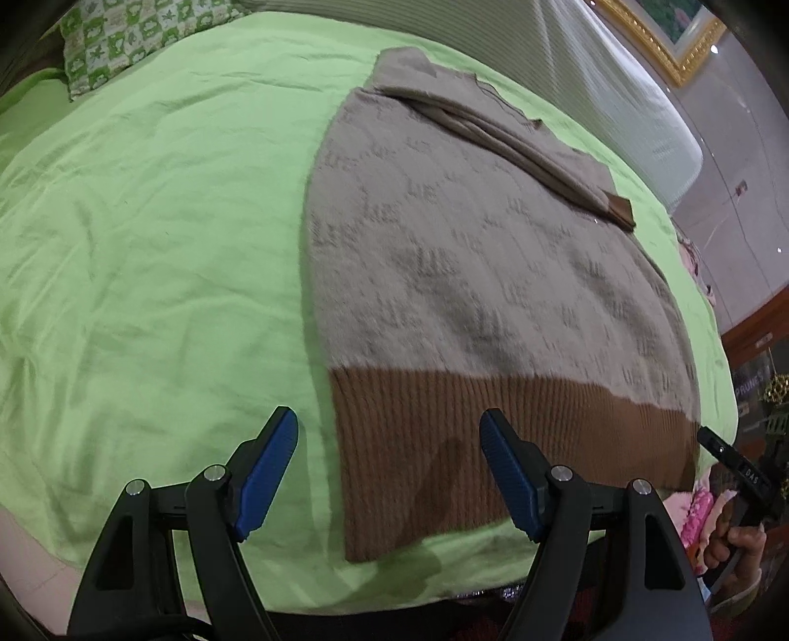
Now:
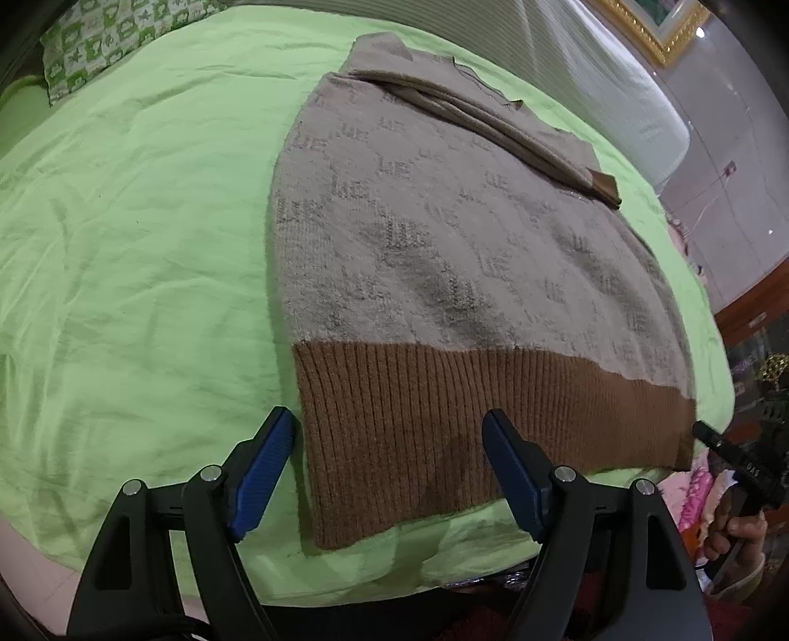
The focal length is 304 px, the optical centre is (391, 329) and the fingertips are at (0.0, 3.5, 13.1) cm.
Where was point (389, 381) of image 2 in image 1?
[420, 406]
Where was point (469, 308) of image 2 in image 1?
[493, 336]
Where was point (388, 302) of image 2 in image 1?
[419, 328]
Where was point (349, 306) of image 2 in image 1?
[384, 333]
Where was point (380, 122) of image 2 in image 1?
[408, 142]
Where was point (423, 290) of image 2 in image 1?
[451, 317]
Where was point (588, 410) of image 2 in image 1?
[597, 434]
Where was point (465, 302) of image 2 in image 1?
[490, 331]
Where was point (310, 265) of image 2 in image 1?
[347, 290]
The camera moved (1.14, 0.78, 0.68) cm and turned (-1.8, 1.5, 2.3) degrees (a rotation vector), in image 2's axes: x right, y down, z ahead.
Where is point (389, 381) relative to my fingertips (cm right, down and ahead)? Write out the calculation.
Match in image 1: (420, 406)
Lens distortion: small
With the camera's turn undone = (420, 406) rotated by (1.8, -1.5, -2.3) degrees = (415, 395)
Parallax in x = 415 − 389 = 26 px
Pixels from centre = 415 − 391 = 24 px
Depth = (focal length × move right − pixels from centre × move ahead) / parallax = (304 × 1.14 − 24 × 0.68) / 26 = (346.56 − 16.32) / 26 = 330.24 / 26 = 12.7 cm
Right of the camera = (x − centre x) × depth / focal length = (389 − 391) × 12.7 / 304 = -0.1 cm
Down from the camera = (y − centre y) × depth / focal length = (381 − 329) × 12.7 / 304 = 2.2 cm
From the fingertips = (right, down, depth) − fingertips = (-0.1, 2.2, 12.7) − (0.0, 3.5, 13.1) = (-0.1, -1.3, -0.4) cm
If I closed now, would that point be between the fingertips? maybe
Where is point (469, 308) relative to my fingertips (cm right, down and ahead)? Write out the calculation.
Match in image 1: (493, 336)
Lens distortion: too large to triangulate
Estimated depth ≈ 16.1 cm
Right of the camera ≈ 4.3 cm
Down from the camera ≈ -1.1 cm
From the fingertips = (right, down, depth) − fingertips = (4.3, -1.1, 16.1) − (0.0, 3.5, 13.1) = (4.3, -4.6, 3.0) cm
If I closed now, would that point be between the fingertips? no
